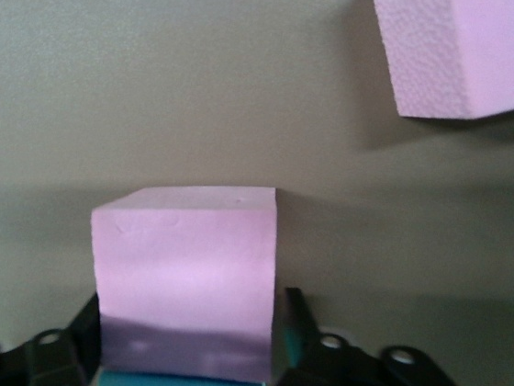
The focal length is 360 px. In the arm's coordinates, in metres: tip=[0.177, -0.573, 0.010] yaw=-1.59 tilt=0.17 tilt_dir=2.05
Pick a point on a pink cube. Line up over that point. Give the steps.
Pink cube: at (186, 270)
Going straight down, the gripper lands at: (200, 311)
Offset right in the image: about 0.004 m
Offset up in the image: about 0.038 m
Image right, in the arm's axes = (cos(yaw), sin(yaw)) = (cos(-1.59), sin(-1.59)) = (-0.019, -1.000)
Image up, in the arm's axes = (-sin(yaw), cos(yaw)) = (1.000, -0.019)
Move = offset right * image right + offset up * image up = 0.004 * (-0.019, -1.000) + 0.038 * (1.000, -0.019) = (0.038, -0.005) m
Goal = tip + move = (0.177, -0.573) + (0.038, -0.005) = (0.215, -0.578) m
Length of the move = sqrt(0.038^2 + (-0.005)^2) = 0.038 m
Already lined up (within 0.02 m)? 0.038 >= 0.02, so no
